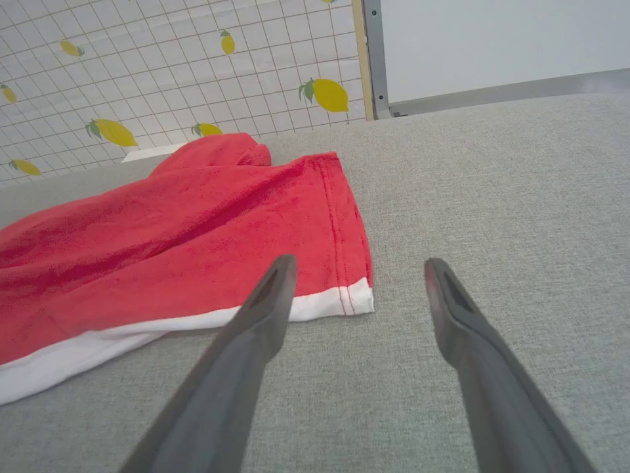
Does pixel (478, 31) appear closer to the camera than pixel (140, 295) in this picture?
No
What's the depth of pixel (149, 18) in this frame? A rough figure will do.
28 inches
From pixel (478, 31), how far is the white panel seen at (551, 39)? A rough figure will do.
9 inches
